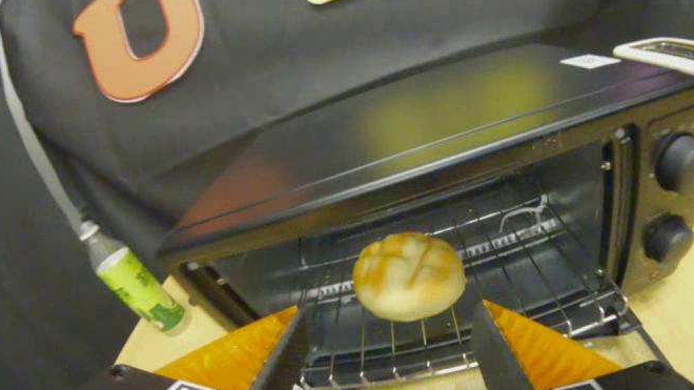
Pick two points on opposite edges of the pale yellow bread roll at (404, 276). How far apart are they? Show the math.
Actual size ≈ 6.9 cm
Endpoints: (354, 289), (460, 262)
Apparent size = √((460 - 354)² + (289 - 262)²) = 109 px
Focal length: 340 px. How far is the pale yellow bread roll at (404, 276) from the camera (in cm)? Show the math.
Depth = focal length · actual size / apparent size = 340 · 6.9 / 109 = 21.5 cm
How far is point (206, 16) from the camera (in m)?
0.444
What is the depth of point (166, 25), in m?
0.439
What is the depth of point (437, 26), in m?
0.472
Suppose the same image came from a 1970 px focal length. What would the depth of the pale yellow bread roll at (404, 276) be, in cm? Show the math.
Depth = focal length · actual size / apparent size = 1970 · 6.9 / 109 = 124.7 cm
